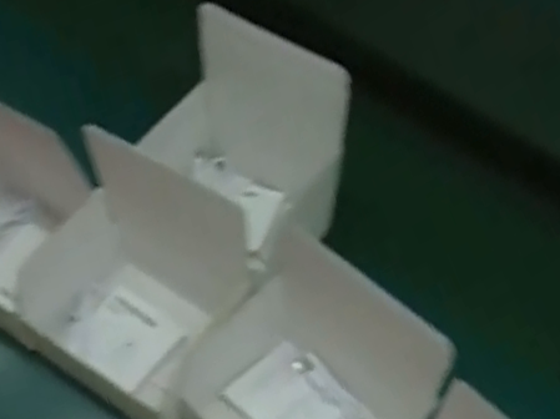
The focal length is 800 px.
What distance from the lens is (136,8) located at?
1.295 meters

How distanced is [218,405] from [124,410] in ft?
0.261

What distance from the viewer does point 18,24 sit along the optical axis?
1.236m

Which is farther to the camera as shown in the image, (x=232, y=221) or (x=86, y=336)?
(x=86, y=336)

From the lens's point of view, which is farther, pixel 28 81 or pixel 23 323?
pixel 28 81

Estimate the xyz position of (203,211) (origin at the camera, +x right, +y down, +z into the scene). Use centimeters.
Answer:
(-5.5, 0.1, 57.6)

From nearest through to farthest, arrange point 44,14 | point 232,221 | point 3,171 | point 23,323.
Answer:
1. point 232,221
2. point 23,323
3. point 3,171
4. point 44,14

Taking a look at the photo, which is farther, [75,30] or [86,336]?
[75,30]

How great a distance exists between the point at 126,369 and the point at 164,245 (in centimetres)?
10.8

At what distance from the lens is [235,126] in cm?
72.8

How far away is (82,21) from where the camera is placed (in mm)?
1278

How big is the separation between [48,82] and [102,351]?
0.799m

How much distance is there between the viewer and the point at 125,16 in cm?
129.3

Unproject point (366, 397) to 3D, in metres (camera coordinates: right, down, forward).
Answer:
(0.070, 0.152, 0.644)

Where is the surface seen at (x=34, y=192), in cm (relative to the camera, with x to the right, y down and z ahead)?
(-22.8, -1.6, 73.0)

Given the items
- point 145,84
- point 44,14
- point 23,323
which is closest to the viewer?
point 23,323

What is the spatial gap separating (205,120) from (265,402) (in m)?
0.257

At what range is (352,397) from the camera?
0.649 m

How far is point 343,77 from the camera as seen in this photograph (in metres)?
0.614

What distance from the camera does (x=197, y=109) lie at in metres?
0.708

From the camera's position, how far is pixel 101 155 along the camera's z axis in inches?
22.84

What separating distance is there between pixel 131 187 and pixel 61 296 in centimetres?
13.3

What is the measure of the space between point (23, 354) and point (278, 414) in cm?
24.1
